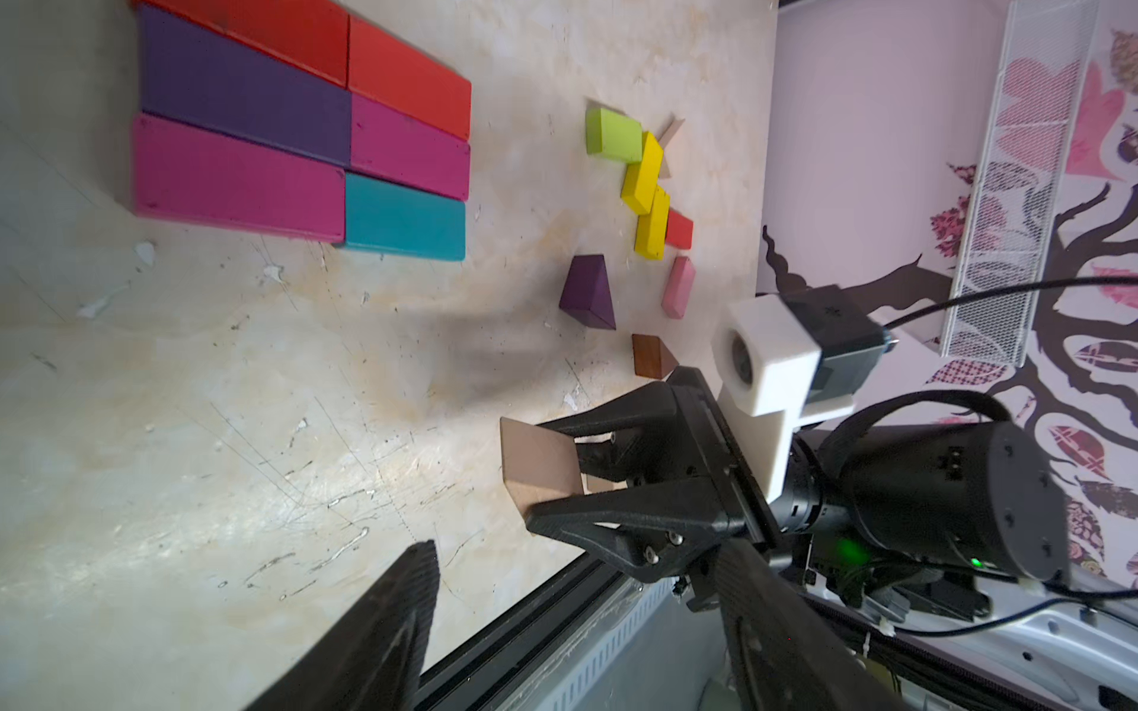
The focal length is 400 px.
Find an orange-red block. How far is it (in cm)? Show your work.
Pixel: (393, 75)
Edge pixels: (396, 109), (421, 53)
Size in the image = √((421 − 396)² + (109 − 53)²) = 61 px
Physical size ≈ 2.9 cm
Depth = focal length × physical size / size in the image = 400 × 2.9 / 61 = 19.0 cm
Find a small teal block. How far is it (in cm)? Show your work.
Pixel: (400, 220)
Edge pixels: (346, 210), (465, 226)
Size in the image = √((465 − 346)² + (226 − 210)²) = 120 px
Physical size ≈ 5.7 cm
Depth = focal length × physical size / size in the image = 400 × 5.7 / 120 = 19.0 cm
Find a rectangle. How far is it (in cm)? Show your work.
Pixel: (207, 179)
Edge pixels: (231, 228), (244, 141)
Size in the image = √((244 − 231)² + (228 − 141)²) = 88 px
Physical size ≈ 2.9 cm
Depth = focal length × physical size / size in the image = 400 × 2.9 / 88 = 13.2 cm
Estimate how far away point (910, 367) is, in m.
0.636
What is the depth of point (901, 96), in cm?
61.0
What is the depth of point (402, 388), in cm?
21.1
